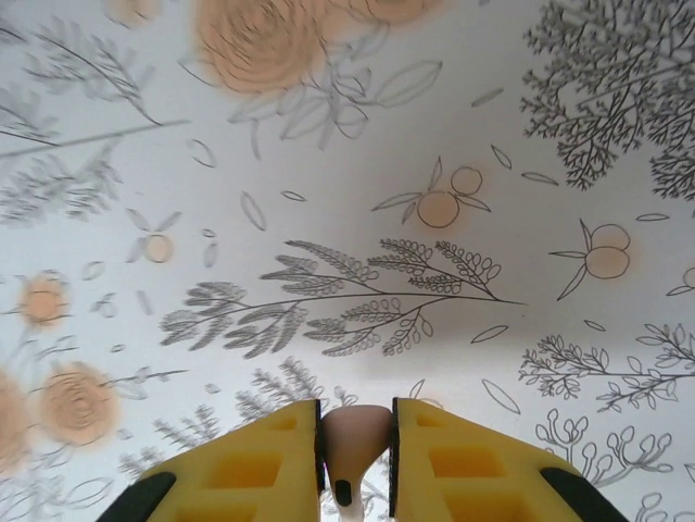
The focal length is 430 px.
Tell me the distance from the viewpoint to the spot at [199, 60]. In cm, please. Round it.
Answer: Roughly 13 centimeters.
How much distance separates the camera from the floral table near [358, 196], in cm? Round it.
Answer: Roughly 13 centimeters.
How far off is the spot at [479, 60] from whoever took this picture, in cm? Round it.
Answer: Roughly 12 centimeters.
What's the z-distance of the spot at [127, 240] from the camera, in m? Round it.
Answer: Roughly 0.14 meters.
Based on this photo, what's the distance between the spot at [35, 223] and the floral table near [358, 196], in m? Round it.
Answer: Roughly 0.11 meters.
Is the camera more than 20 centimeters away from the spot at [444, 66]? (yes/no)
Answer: No.
